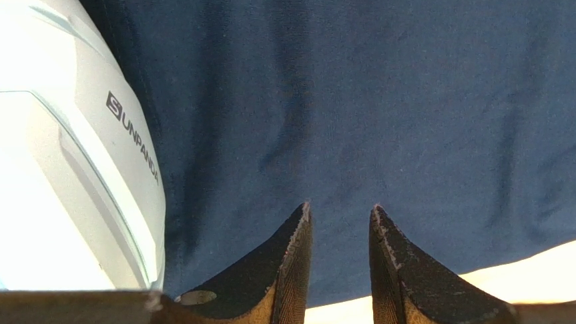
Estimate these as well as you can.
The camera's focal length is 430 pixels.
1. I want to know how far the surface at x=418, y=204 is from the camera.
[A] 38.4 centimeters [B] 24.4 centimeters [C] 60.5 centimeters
B
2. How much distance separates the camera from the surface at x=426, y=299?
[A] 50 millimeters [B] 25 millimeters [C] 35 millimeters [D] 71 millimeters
D
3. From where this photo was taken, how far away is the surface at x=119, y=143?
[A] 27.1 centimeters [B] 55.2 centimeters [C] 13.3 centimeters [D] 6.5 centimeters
C
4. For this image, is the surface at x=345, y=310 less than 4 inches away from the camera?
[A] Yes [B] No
B
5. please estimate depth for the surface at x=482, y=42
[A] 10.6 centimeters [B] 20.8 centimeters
B
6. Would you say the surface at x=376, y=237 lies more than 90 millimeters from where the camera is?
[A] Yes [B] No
A
